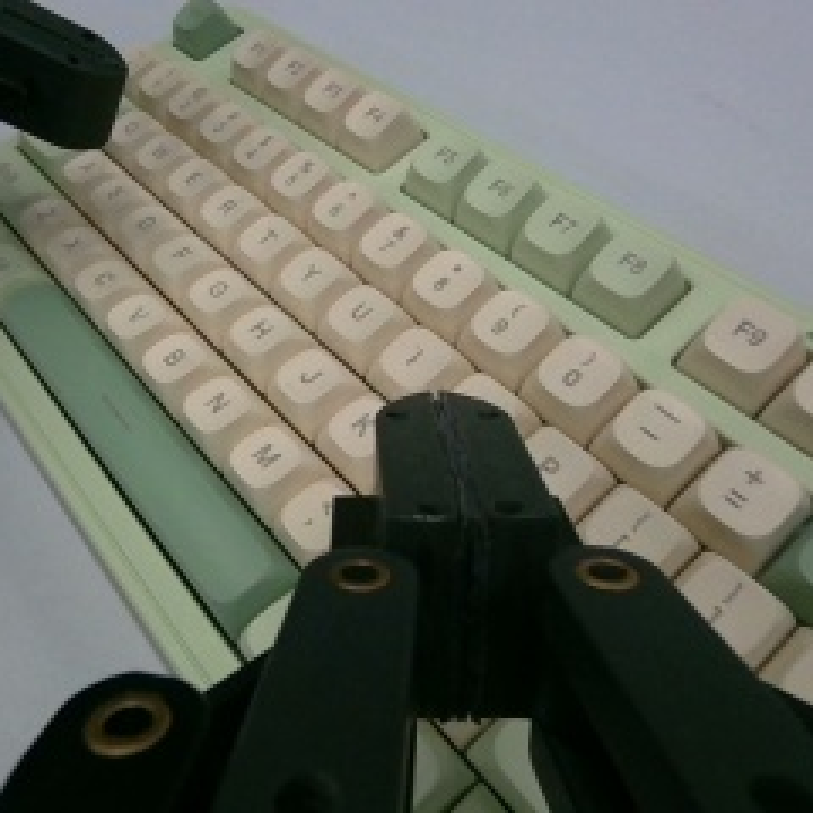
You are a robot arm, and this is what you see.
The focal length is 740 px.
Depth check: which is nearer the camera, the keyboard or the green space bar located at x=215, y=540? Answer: the green space bar
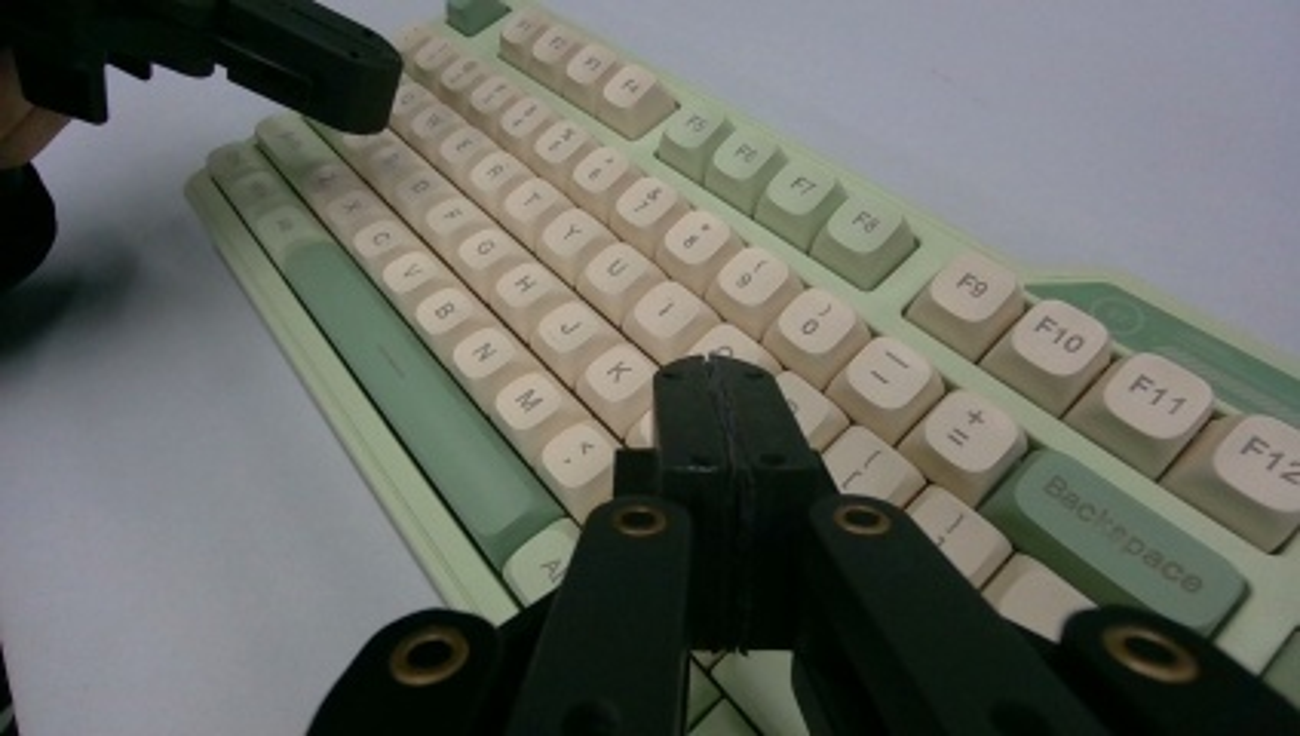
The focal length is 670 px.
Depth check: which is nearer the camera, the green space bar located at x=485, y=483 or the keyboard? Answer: the green space bar
